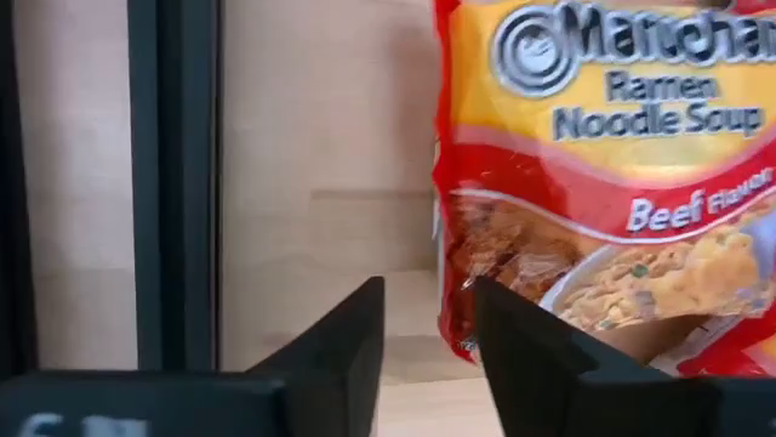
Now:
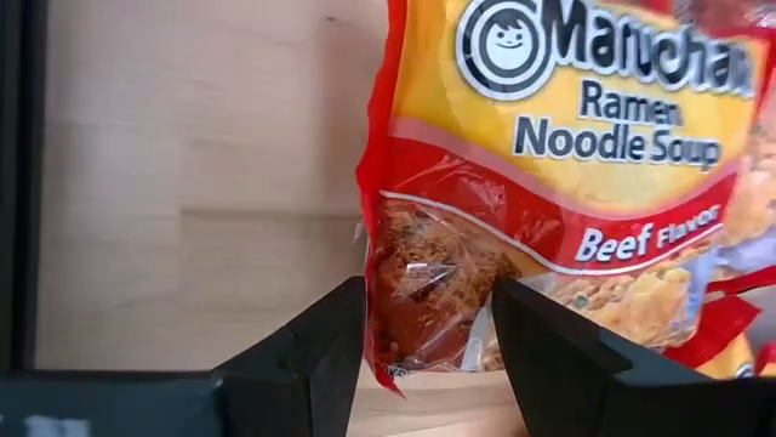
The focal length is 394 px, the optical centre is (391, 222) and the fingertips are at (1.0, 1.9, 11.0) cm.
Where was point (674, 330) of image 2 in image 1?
[746, 298]
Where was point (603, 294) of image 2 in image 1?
[662, 262]
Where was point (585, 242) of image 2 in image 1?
[634, 212]
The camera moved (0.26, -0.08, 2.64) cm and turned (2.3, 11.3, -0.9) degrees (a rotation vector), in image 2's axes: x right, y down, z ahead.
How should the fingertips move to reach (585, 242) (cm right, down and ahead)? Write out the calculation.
In image 1: (634, 212)
Lens distortion: too large to triangulate
Depth ≈ 9.9 cm
Right of the camera = (x − centre x) × depth / focal length = (585 − 391) × 9.9 / 394 = 4.9 cm
Down from the camera = (y − centre y) × depth / focal length = (242 − 222) × 9.9 / 394 = 0.5 cm
Offset = (right, down, depth) − fingertips = (4.9, 0.5, 9.9) − (1.0, 1.9, 11.0) = (3.9, -1.4, -1.1) cm
Would the fingertips close on that exact spot? maybe
